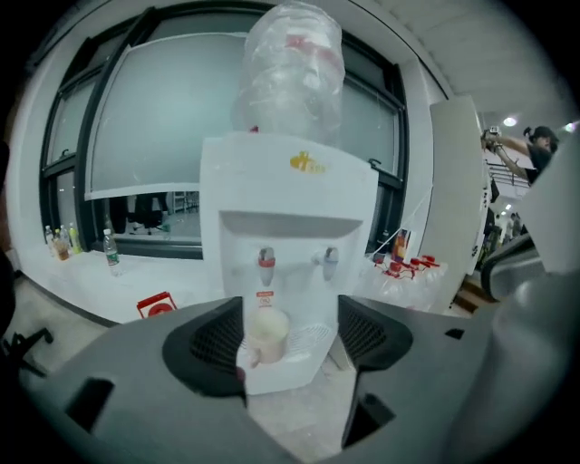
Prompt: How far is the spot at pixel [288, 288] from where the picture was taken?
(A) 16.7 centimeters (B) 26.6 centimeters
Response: B

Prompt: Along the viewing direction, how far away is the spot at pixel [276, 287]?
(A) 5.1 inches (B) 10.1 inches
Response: B

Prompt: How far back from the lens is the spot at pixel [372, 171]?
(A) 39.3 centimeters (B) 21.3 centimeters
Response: B

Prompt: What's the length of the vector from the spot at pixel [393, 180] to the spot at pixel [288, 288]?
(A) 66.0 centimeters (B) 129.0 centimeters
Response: B

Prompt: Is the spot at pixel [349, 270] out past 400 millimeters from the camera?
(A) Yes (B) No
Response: B

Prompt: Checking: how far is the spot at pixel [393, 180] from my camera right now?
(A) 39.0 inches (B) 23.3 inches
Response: A

